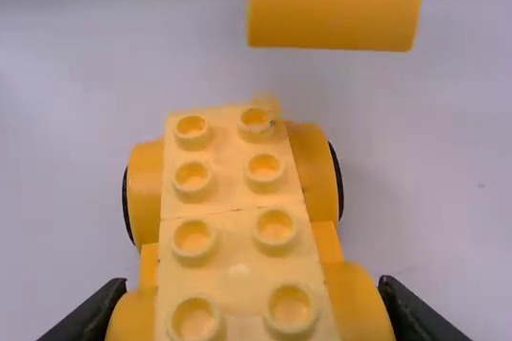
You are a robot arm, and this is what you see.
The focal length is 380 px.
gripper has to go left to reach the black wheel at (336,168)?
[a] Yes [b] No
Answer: b
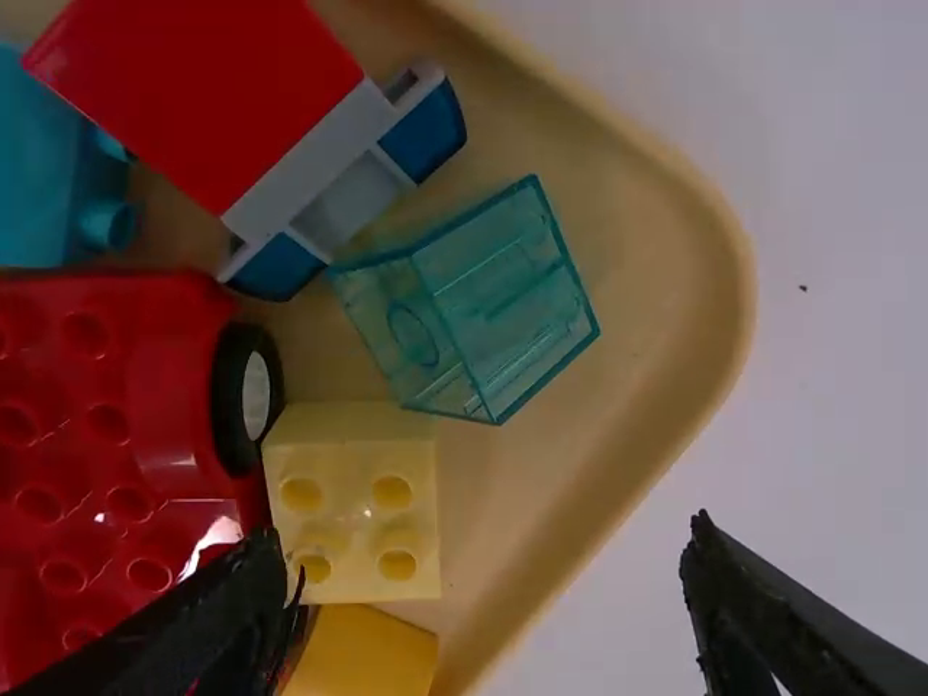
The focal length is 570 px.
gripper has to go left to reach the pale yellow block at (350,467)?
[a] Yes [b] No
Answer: a
